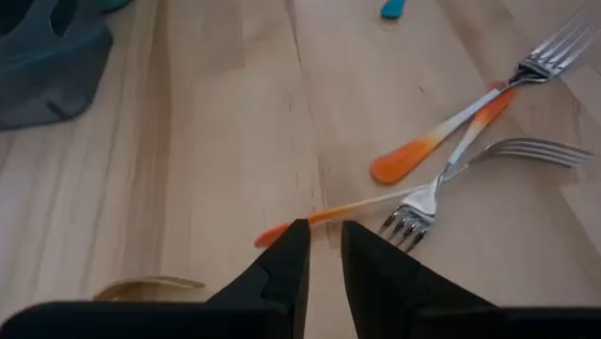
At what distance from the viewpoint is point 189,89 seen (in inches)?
11.77

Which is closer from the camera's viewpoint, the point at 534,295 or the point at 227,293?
the point at 227,293

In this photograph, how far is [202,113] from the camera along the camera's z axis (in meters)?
0.282

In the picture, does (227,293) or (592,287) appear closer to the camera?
(227,293)

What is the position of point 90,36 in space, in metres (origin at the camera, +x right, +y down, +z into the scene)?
(-0.193, -0.122, 0.317)

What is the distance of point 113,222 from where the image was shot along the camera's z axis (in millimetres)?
238

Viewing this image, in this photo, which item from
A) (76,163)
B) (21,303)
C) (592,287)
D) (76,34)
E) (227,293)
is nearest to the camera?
(227,293)

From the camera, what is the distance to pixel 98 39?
330mm

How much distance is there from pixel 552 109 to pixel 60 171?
36.8 centimetres

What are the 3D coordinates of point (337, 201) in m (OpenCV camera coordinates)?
(0.024, 0.021, 0.224)

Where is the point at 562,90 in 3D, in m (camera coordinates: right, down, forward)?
(0.187, -0.056, 0.247)

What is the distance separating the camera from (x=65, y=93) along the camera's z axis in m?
0.289

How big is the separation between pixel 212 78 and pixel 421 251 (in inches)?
8.64

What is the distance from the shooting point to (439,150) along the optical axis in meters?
0.235

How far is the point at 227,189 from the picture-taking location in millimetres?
240

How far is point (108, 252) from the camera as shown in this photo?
0.741 feet

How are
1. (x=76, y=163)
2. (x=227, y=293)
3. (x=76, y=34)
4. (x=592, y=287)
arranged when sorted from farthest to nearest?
1. (x=76, y=34)
2. (x=76, y=163)
3. (x=592, y=287)
4. (x=227, y=293)

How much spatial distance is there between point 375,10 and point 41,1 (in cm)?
27.4

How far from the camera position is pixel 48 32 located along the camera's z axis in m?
0.264

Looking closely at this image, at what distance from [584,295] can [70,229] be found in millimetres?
317

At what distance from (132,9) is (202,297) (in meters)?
0.333

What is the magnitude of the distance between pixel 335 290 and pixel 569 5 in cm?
30.6

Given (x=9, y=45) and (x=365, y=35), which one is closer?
(x=9, y=45)
